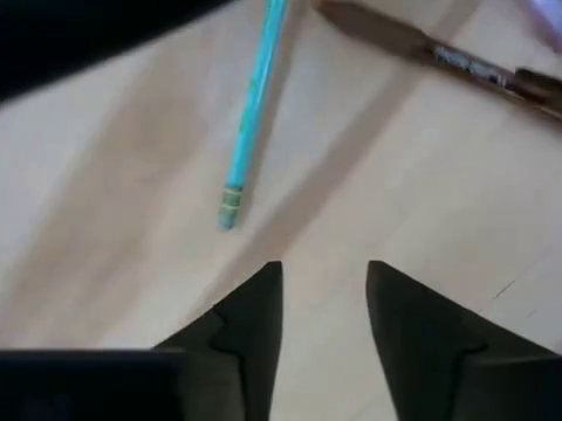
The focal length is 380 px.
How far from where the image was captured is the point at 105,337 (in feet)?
0.645

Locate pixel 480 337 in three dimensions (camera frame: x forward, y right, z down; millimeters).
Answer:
(61, 33, 21)

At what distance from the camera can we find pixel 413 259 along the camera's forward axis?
15.7 cm

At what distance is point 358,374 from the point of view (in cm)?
16.7

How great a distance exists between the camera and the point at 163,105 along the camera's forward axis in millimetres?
178

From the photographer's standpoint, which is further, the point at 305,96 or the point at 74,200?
the point at 74,200

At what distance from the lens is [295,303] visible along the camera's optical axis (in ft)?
0.561

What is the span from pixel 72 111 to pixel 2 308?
0.116m

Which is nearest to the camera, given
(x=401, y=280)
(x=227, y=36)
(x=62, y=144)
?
(x=401, y=280)

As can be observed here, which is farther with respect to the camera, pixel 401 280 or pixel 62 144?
pixel 62 144

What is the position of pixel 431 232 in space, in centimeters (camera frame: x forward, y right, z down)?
(15.4, 6.2, 0.9)

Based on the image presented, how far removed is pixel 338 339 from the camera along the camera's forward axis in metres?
0.168

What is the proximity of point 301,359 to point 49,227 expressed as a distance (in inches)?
5.70

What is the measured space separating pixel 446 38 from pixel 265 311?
5.22 inches

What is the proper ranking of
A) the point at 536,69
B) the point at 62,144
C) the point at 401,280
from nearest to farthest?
1. the point at 401,280
2. the point at 536,69
3. the point at 62,144

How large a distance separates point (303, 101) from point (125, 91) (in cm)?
8.6

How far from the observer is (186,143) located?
177 mm

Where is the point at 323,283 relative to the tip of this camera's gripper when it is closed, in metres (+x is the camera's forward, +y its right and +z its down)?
(0.058, 0.005, 0.012)

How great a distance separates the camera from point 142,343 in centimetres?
19.2

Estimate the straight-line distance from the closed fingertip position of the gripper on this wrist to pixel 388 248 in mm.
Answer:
60

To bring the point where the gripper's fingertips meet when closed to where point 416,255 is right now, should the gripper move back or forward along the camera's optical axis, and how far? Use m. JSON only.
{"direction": "forward", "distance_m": 0.048}

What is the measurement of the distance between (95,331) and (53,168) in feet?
0.283

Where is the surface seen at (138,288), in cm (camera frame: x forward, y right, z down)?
(18.9, -7.0, 3.9)

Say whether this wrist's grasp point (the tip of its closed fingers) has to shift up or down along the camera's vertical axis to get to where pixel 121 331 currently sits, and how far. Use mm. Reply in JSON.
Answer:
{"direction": "down", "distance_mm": 42}

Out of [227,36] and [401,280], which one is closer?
[401,280]

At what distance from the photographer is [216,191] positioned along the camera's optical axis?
175mm

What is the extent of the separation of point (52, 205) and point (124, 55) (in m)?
0.085
